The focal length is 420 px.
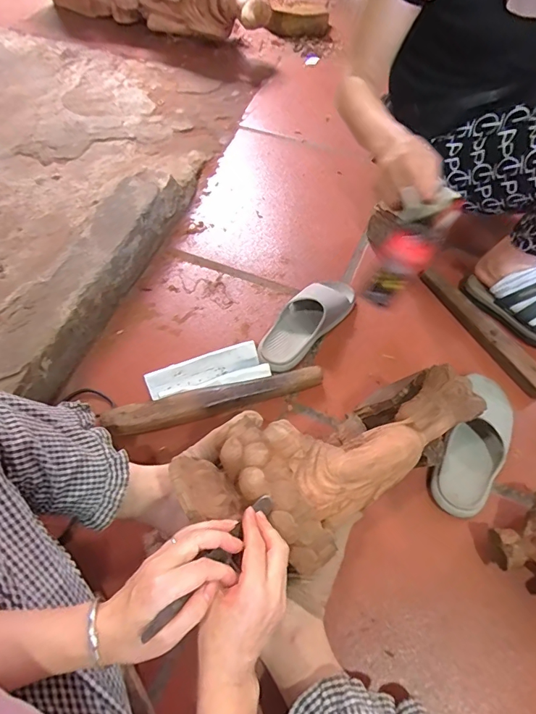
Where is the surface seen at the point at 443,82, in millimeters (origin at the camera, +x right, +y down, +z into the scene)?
(298, -465, 706)

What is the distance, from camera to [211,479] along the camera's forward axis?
50.6cm

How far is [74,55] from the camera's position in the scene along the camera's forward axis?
4.827 ft

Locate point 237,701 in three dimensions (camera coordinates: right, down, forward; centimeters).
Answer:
(-2.6, 28.9, 34.9)

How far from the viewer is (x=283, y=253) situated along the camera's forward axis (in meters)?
0.977

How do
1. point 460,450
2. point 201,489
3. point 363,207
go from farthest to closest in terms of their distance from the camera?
point 363,207, point 460,450, point 201,489

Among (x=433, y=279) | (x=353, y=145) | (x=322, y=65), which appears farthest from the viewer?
(x=322, y=65)

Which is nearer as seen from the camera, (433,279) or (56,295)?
(56,295)

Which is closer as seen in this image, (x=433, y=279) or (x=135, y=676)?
(x=135, y=676)

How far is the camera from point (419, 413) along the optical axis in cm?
55.3

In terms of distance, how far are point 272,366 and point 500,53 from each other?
0.635 metres

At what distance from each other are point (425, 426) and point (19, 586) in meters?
0.492

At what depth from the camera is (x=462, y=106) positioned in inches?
28.98

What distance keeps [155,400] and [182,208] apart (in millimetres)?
554

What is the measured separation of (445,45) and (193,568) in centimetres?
81.7

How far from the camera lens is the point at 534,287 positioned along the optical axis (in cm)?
80.6

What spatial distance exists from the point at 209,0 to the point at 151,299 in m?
1.284

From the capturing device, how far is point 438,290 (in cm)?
85.4

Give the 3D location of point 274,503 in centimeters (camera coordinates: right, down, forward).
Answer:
(0.8, 16.3, 46.2)

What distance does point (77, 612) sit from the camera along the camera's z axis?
0.374m

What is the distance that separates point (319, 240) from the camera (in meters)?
0.997

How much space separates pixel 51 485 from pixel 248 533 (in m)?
0.262

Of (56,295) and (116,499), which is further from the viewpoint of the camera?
(56,295)
